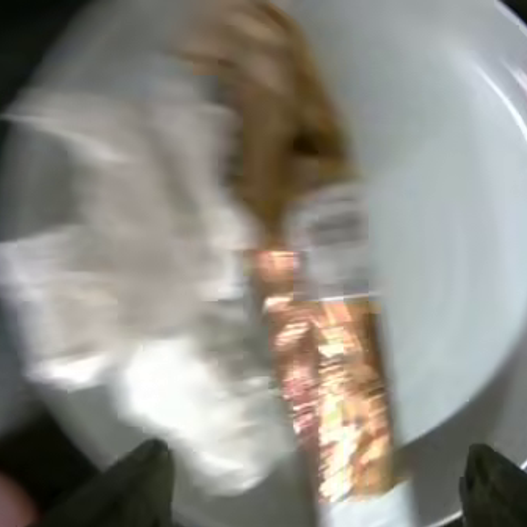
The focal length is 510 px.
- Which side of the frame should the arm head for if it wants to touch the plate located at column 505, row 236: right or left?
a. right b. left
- a
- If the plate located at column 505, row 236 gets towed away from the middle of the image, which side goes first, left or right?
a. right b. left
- a
